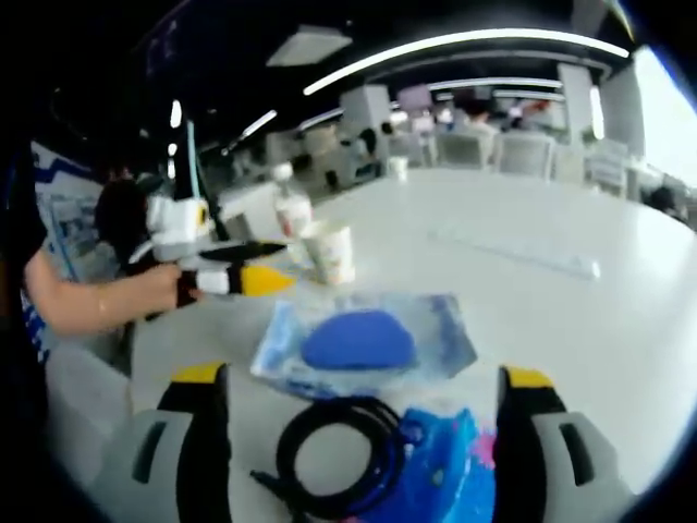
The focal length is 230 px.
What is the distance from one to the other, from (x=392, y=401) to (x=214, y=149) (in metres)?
5.851

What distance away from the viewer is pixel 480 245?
1.104 feet

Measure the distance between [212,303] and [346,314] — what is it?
0.915ft

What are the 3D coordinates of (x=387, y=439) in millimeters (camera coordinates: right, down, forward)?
(21, 124, 131)

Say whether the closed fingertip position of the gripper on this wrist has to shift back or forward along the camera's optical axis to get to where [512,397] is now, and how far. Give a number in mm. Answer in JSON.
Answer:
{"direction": "back", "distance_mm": 63}

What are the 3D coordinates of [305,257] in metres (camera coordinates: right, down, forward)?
(-0.089, -0.014, 0.387)

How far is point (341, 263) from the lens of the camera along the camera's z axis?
31.5 centimetres

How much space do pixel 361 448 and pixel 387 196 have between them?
0.631 meters

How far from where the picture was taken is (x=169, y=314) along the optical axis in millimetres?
369

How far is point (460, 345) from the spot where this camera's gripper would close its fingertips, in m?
0.087

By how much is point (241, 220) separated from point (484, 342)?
2.047 m

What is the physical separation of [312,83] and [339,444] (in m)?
5.572

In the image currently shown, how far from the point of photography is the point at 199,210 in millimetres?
216

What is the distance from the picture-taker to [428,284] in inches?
11.36

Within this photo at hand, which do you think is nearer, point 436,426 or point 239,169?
point 436,426

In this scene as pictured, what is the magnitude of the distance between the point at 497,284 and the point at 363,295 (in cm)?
17.1

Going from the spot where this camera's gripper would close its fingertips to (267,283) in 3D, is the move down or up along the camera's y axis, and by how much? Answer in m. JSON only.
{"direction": "up", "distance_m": 0.039}

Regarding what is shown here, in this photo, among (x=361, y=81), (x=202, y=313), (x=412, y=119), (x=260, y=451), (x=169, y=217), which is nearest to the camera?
(x=260, y=451)

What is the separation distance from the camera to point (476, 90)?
2053mm

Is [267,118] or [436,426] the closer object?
[436,426]

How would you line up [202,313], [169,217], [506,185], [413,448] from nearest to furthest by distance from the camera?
[413,448]
[169,217]
[202,313]
[506,185]

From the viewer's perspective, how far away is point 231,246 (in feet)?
0.908

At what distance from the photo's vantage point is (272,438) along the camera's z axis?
152 mm

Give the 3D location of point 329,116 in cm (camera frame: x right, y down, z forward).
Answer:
(-68.9, -364.1, 475.4)

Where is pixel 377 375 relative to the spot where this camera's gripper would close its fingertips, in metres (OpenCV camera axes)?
(0.006, 0.039, 0.058)

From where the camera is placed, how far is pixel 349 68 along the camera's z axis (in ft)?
10.632

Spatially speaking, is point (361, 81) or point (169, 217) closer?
point (169, 217)
